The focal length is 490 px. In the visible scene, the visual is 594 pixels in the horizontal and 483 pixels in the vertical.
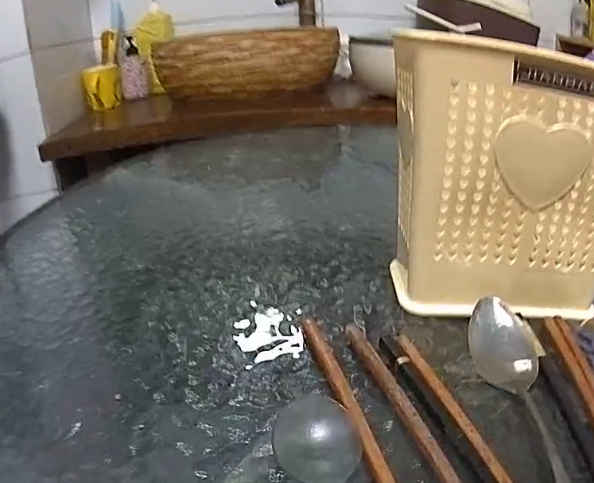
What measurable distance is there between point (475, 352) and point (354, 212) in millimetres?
202

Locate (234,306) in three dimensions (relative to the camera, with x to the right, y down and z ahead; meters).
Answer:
(-0.037, 0.038, 0.287)

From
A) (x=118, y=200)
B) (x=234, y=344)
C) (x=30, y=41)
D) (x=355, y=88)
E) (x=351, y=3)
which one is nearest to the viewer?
(x=234, y=344)

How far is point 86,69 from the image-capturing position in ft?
3.502

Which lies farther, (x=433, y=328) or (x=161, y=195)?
(x=161, y=195)

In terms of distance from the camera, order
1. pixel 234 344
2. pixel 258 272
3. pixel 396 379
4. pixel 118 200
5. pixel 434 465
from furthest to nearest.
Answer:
pixel 118 200 → pixel 258 272 → pixel 234 344 → pixel 396 379 → pixel 434 465

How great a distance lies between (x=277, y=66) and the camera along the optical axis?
84.8 cm

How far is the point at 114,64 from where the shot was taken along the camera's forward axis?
3.511 feet

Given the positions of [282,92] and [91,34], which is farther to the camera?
[91,34]

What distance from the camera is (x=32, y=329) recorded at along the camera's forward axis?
0.899 feet

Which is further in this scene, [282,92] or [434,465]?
[282,92]

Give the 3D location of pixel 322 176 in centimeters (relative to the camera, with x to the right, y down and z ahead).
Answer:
(2.6, -6.8, 50.3)

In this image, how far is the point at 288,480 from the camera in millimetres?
175

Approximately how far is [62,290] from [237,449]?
0.650 feet

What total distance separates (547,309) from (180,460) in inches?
8.96

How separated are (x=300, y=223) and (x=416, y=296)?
142 mm

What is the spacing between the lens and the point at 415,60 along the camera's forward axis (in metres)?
0.214

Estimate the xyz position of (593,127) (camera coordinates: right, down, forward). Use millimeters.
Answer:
(151, -68, 216)

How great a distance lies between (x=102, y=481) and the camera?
6.79 inches

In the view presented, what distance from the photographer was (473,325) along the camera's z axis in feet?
0.794

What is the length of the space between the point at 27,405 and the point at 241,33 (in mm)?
750

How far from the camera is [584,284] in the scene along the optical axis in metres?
0.263

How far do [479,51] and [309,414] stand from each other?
0.181 metres
